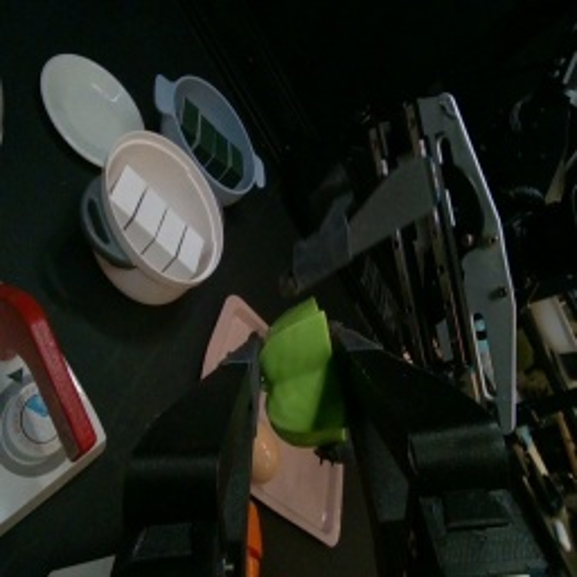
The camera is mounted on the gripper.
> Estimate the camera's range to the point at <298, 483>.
The distance between the lens and the point at <298, 483> is 37.8 centimetres.
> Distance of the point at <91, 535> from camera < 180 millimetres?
no
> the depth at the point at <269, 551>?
The z-distance from the camera to the point at <269, 551> is 32.6 centimetres.
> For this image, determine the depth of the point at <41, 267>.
From the viewpoint of this photo, the point at <41, 267> is 25.5 centimetres away.
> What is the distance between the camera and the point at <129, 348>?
The point at <129, 348> has a depth from the camera of 28.6 centimetres.
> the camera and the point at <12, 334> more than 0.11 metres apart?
yes
